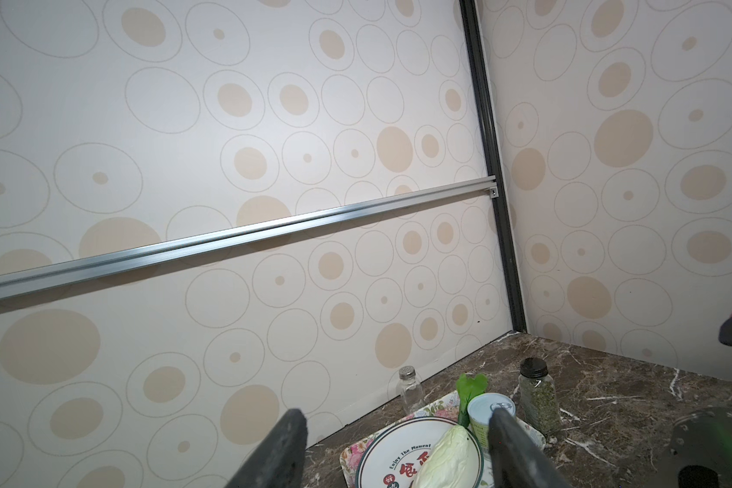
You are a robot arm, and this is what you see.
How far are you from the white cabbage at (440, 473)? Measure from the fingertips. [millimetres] Approximately 377 mm.
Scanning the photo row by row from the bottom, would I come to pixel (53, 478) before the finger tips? Yes.
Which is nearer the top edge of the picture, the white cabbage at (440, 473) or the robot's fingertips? The robot's fingertips.
